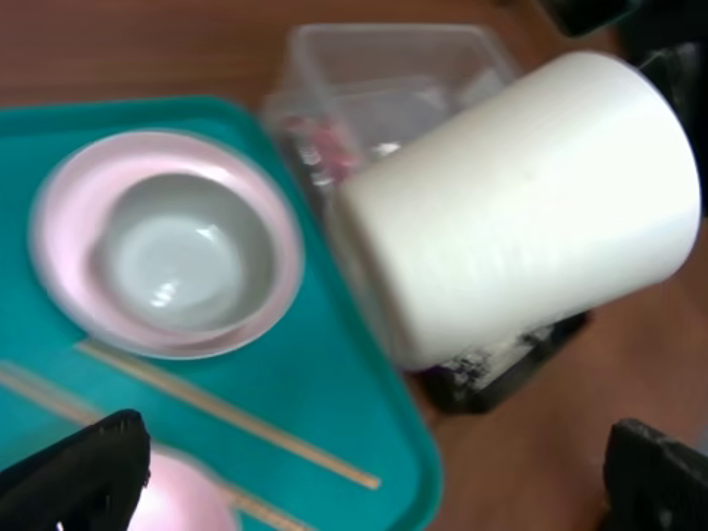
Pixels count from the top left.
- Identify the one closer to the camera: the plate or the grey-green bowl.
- The plate.
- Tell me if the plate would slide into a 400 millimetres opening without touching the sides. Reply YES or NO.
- YES.
